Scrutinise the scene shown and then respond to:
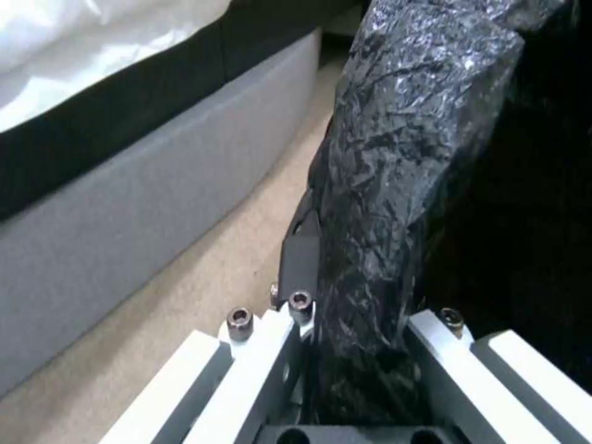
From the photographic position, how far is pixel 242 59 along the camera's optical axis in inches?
23.42

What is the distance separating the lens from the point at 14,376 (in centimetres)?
39.5

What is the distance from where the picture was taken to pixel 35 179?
1.096 feet

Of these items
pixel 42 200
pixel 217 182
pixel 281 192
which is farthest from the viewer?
pixel 281 192

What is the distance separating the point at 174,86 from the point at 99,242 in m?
0.204

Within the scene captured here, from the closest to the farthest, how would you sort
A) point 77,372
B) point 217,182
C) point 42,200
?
point 42,200 → point 77,372 → point 217,182

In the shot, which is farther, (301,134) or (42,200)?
(301,134)

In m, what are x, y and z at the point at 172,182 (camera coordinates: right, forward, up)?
(-0.207, 0.498, 0.053)

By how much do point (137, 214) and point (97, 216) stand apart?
0.059 metres

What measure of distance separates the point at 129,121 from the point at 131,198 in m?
0.085

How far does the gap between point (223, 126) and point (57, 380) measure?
38.5cm

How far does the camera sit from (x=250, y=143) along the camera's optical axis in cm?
64.3

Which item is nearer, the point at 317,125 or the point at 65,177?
the point at 65,177

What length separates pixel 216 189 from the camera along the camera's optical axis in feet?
1.930

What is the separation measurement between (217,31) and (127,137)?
0.206 m

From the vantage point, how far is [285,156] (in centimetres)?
79.7

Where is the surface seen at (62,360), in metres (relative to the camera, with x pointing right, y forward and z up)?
(-0.340, 0.432, -0.147)

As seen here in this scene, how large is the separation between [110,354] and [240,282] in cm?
20.8

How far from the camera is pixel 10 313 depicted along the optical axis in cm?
36.6

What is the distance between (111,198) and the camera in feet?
1.377

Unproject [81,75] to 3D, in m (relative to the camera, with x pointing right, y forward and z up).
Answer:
(-0.223, 0.309, 0.116)

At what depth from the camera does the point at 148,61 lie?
0.403 m

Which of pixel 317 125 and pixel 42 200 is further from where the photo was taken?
pixel 317 125
